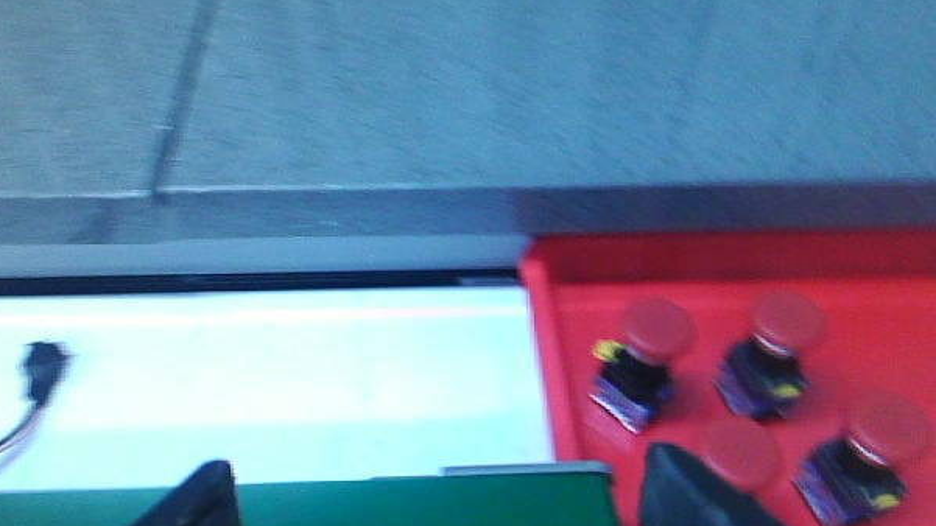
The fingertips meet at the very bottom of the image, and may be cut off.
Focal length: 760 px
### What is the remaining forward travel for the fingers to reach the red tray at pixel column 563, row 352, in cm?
32.2

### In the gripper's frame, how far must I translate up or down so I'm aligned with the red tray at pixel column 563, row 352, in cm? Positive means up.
-11.9

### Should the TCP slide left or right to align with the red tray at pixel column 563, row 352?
right

